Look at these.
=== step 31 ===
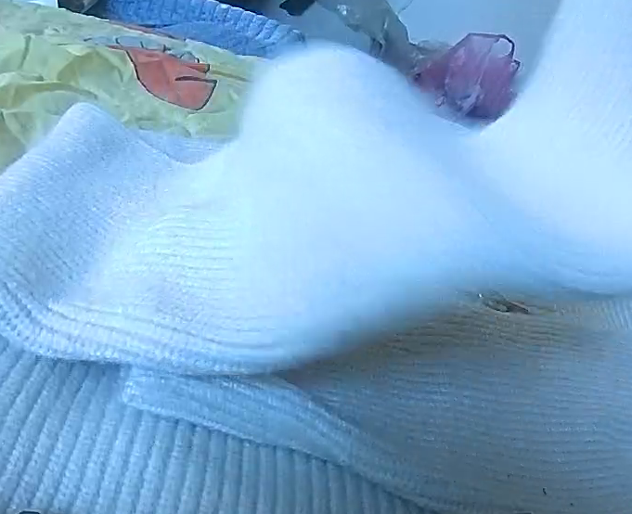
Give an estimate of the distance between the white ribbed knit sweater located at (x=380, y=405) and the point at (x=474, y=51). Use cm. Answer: 193.0 cm.
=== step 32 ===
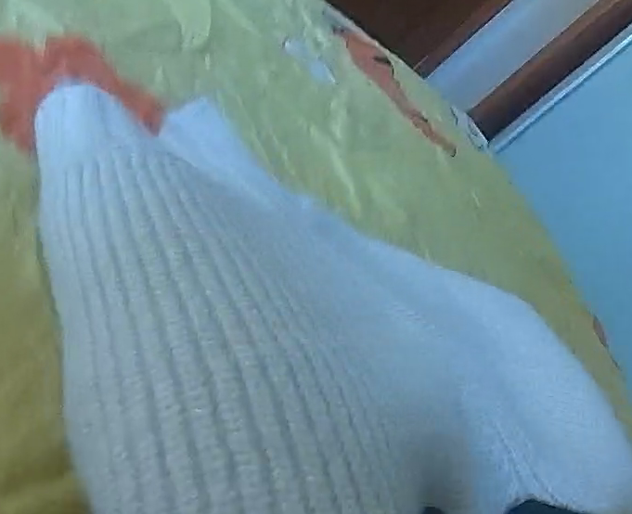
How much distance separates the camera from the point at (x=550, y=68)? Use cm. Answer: 141.4 cm.
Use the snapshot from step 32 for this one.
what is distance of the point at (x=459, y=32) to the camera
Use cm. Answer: 262.1 cm.
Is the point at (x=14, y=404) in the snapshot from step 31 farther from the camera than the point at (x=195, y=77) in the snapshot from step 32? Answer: No.
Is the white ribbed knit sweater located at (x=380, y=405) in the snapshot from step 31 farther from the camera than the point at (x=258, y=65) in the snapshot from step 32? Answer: No.
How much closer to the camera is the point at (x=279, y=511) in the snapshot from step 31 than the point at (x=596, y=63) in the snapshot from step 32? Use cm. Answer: 121.6 cm.
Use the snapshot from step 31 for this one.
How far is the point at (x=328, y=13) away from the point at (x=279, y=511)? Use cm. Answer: 173.2 cm.
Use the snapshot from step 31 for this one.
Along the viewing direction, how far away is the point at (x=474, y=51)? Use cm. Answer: 195.3 cm.
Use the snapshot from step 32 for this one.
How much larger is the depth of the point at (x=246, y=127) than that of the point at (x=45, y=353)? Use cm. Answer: 17.5 cm.
